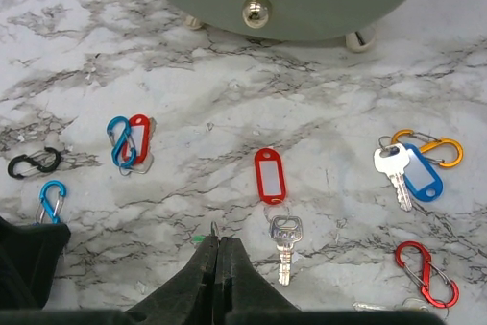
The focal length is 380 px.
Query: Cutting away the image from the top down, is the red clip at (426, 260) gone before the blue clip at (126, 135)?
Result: no
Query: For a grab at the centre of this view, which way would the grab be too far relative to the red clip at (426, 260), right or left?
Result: left
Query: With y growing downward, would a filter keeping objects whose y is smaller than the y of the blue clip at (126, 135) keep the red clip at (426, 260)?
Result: no
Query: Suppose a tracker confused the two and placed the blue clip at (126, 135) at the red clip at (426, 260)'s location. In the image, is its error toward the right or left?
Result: right
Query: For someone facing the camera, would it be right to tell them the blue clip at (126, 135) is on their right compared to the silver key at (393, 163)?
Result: yes
